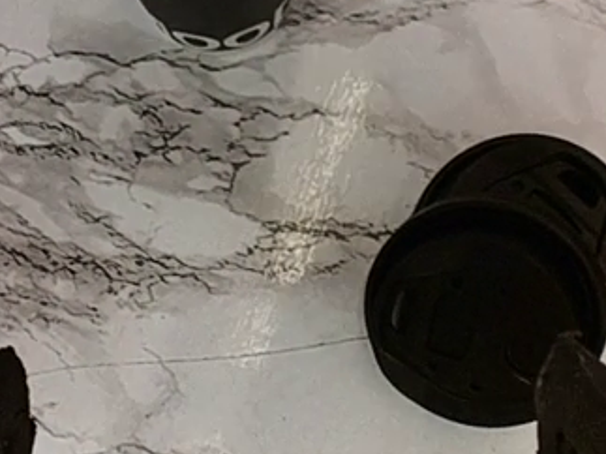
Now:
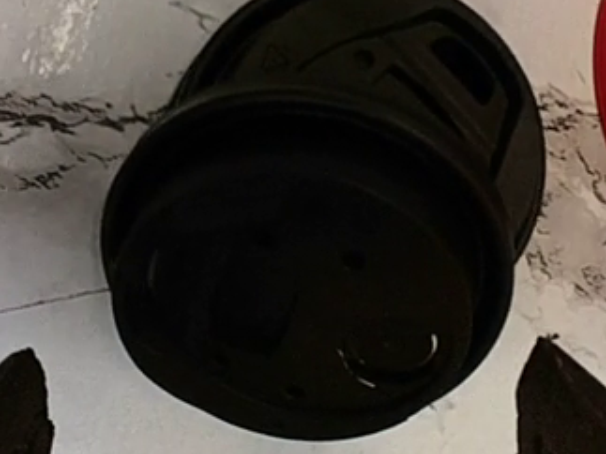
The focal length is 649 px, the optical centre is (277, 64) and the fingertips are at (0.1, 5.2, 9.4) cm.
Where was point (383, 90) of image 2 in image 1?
[527, 204]
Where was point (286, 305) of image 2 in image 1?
[469, 324]
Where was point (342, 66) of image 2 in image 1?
[505, 190]
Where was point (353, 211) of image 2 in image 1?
[503, 262]
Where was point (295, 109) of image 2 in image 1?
[470, 210]
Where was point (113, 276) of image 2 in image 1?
[373, 314]
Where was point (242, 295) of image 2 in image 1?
[444, 319]
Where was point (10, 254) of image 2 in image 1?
[305, 313]
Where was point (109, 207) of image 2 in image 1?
[371, 274]
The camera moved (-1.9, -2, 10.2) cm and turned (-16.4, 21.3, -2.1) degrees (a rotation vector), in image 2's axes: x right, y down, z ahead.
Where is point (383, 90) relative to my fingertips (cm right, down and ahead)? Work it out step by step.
Match in image 1: (527, 204)
Lens distortion: too large to triangulate
Estimated depth ~ 13.5 cm
Right of the camera = (x - centre x) * depth / focal length = (383 - 277) * 13.5 / 649 = 2.2 cm
Down from the camera = (y - centre y) * depth / focal length = (90 - 64) * 13.5 / 649 = 0.5 cm
Offset = (right, down, depth) - fingertips = (2.2, 0.5, 13.5) - (0.1, 5.2, 9.4) = (2.1, -4.7, 4.1) cm
If I closed now, would that point be between the fingertips? no
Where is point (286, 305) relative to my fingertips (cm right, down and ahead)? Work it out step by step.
Match in image 1: (469, 324)
Lens distortion: too large to triangulate
Estimated depth ~ 11.8 cm
Right of the camera ~ 0.2 cm
Down from the camera ~ 4.6 cm
Offset = (right, down, depth) - fingertips = (0.2, 4.6, 11.8) - (0.1, 5.2, 9.4) = (0.1, -0.6, 2.4) cm
If I closed now, would that point be between the fingertips? no
